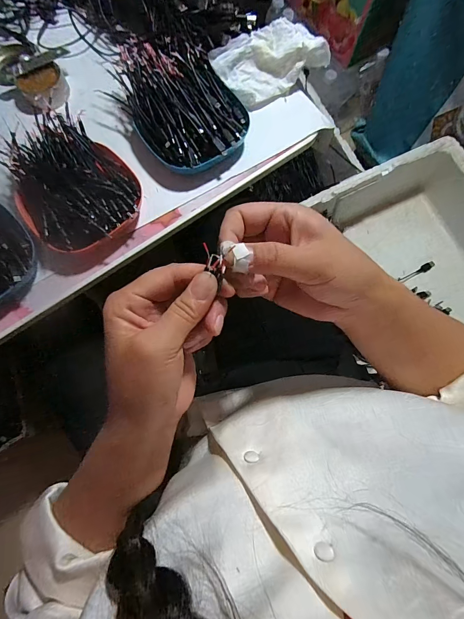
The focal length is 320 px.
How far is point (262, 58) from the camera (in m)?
0.422
